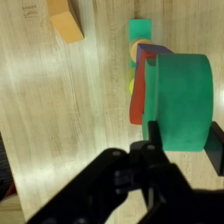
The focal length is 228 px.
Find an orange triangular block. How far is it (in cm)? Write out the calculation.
Position in the image: (65, 23)
Endpoints: (52, 24), (75, 15)
Size in the image = sqrt((75 - 52)^2 + (24 - 15)^2) = 25 px
Real size: about 4.5 cm
Distance = focal length * real size / size in the image = 228 * 4.5 / 25 = 41.0 cm
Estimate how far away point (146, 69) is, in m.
0.205
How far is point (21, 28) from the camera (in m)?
0.455
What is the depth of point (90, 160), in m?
0.573
